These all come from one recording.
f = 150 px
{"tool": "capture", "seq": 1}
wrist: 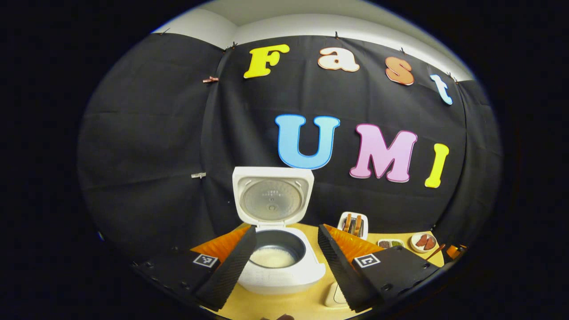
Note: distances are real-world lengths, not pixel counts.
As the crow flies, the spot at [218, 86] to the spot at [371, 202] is 120.5 centimeters.
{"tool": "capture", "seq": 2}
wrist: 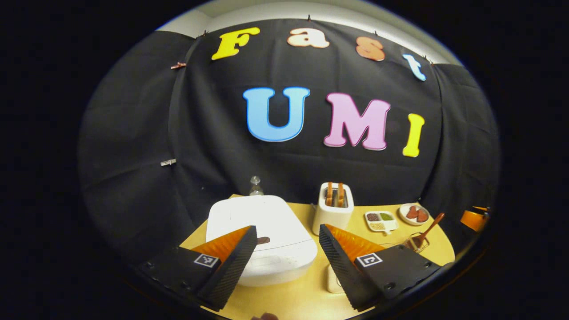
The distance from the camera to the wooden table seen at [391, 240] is 35.4 centimeters.
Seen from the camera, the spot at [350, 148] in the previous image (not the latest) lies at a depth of 62.2 centimeters.
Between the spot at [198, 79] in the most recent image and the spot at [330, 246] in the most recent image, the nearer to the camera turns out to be the spot at [330, 246] in the most recent image.
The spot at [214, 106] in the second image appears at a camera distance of 63.5 centimeters.
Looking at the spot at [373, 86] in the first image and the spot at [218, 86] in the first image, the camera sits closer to the spot at [373, 86] in the first image.
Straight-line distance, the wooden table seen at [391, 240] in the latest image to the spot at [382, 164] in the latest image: 42.7 centimeters.
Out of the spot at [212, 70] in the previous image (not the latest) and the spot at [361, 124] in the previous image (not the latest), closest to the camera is the spot at [361, 124] in the previous image (not the latest).
